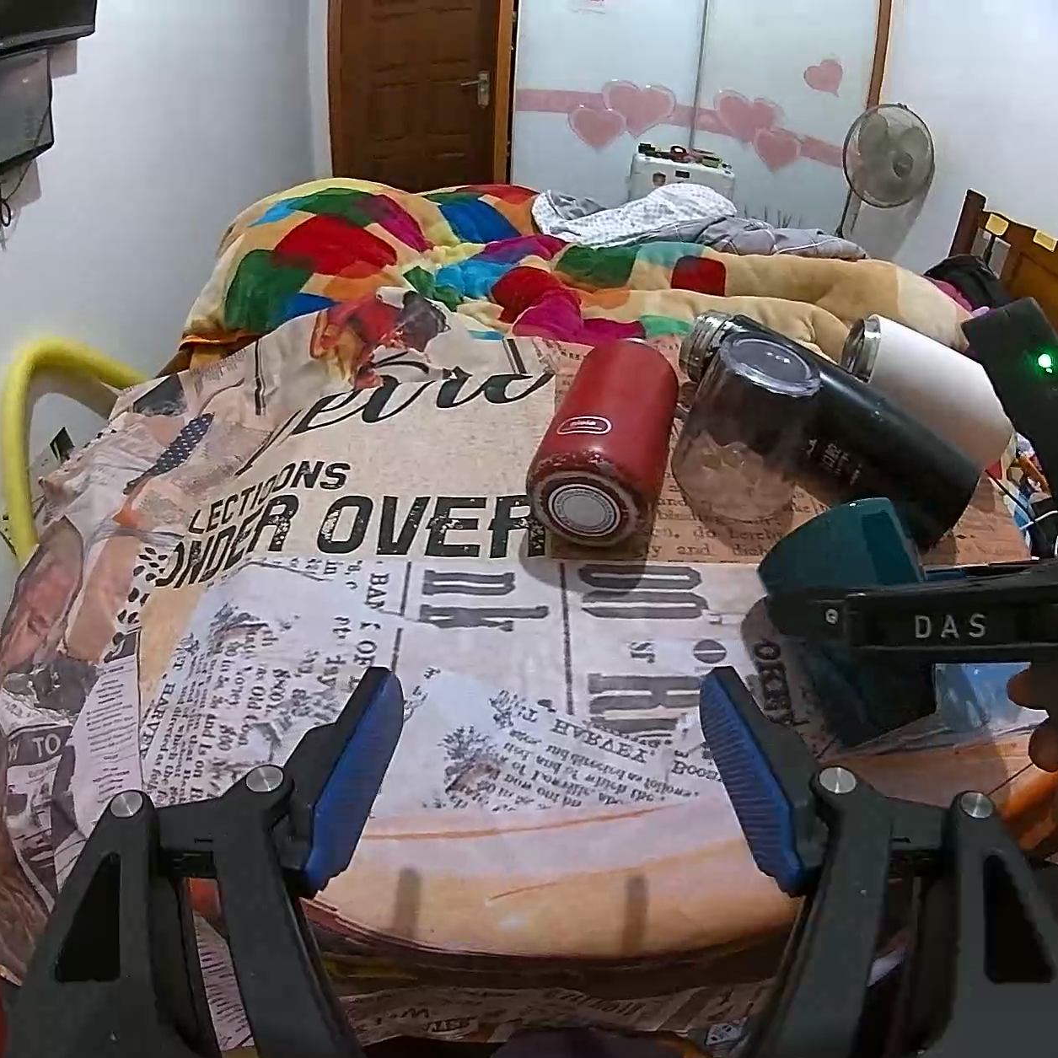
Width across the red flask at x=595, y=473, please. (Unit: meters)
approximately 0.056 meters

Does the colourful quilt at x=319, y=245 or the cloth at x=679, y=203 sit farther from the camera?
the cloth

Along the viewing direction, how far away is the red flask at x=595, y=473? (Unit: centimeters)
approximately 21.4 centimeters

